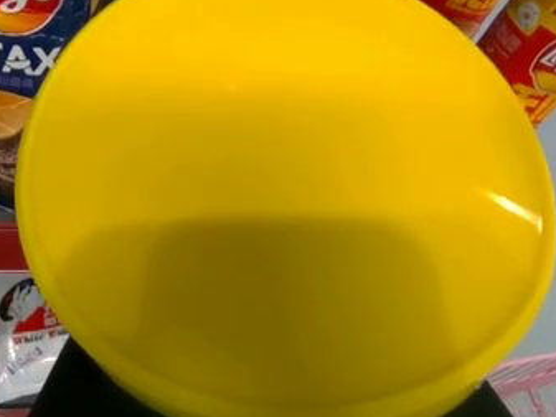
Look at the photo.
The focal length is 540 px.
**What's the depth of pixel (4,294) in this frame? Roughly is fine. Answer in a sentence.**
Seen from the camera, pixel (4,294) lies at a depth of 677 millimetres.

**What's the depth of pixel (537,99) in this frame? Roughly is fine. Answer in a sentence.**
Seen from the camera, pixel (537,99) lies at a depth of 402 millimetres.

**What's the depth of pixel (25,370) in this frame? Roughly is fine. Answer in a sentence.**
Seen from the camera, pixel (25,370) lies at a depth of 660 millimetres.

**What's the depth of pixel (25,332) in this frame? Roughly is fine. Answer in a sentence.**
Seen from the camera, pixel (25,332) lies at a depth of 672 millimetres.

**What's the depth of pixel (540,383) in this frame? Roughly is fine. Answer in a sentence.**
Seen from the camera, pixel (540,383) lies at a depth of 860 millimetres.

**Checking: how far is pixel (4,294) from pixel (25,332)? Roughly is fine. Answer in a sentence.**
distance from pixel (4,294) to pixel (25,332) is roughly 59 millimetres

